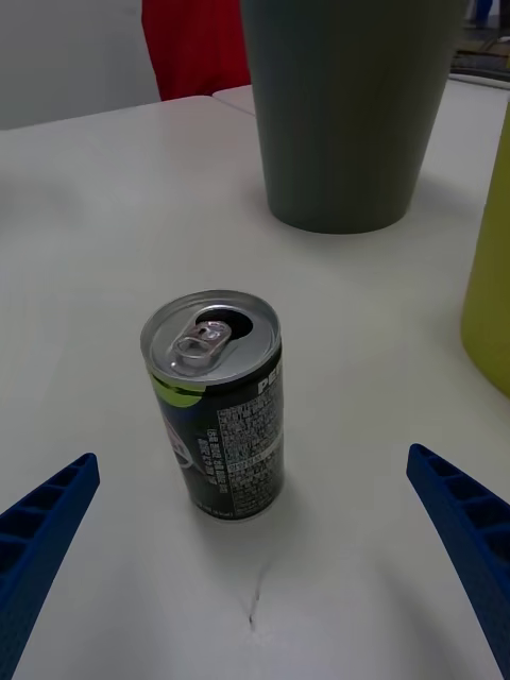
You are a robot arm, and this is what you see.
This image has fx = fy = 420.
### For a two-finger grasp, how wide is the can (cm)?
4.9

